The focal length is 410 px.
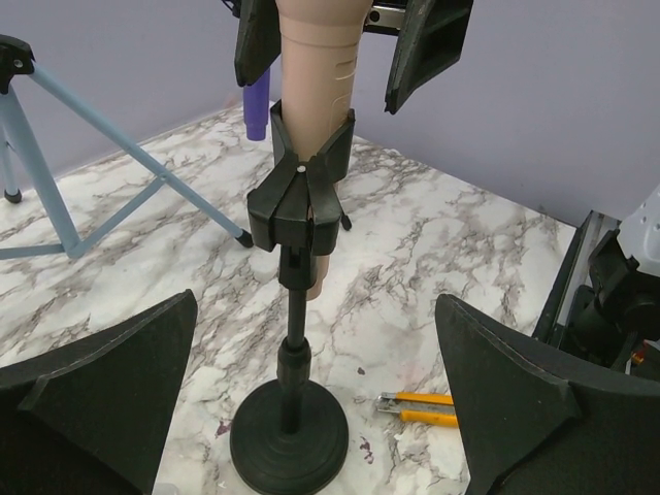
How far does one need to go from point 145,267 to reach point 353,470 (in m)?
0.350

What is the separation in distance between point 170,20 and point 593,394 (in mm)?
829

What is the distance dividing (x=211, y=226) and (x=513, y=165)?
21.12 inches

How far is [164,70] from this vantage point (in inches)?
28.74

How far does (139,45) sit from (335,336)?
1.932ft

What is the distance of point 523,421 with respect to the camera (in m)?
0.082

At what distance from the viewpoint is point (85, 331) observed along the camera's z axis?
439 millimetres

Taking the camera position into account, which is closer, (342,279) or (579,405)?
(579,405)

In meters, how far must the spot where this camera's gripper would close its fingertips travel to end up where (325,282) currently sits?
0.379

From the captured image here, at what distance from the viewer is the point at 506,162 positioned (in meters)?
0.733

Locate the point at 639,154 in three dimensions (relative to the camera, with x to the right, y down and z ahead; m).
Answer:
(0.472, -0.152, 0.615)

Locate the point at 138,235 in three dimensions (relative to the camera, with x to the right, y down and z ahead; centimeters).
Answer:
(-27.1, -2.4, 55.9)

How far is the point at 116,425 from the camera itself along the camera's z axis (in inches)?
3.75

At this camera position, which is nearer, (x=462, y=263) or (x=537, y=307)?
(x=537, y=307)

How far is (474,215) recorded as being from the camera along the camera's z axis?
672 mm

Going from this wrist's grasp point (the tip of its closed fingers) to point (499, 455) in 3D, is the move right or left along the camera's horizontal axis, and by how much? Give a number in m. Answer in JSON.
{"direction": "right", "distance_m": 0.046}

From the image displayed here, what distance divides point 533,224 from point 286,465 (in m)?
0.544

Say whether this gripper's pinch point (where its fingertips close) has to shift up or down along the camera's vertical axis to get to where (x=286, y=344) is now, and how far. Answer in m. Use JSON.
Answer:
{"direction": "down", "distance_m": 0.044}

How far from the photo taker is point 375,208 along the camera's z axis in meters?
0.658

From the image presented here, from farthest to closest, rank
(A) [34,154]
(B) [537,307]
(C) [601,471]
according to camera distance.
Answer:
(B) [537,307] > (A) [34,154] > (C) [601,471]

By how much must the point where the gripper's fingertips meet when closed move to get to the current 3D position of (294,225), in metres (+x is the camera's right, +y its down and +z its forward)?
(-0.010, -0.030, 0.020)

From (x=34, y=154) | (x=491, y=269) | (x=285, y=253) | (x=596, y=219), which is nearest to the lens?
(x=285, y=253)

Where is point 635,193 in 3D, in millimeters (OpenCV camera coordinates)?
(489, -96, 646)

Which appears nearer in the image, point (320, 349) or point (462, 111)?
point (320, 349)

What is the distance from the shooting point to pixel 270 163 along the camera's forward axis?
729 mm

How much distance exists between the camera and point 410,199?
687mm

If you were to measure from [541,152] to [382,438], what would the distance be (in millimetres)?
560
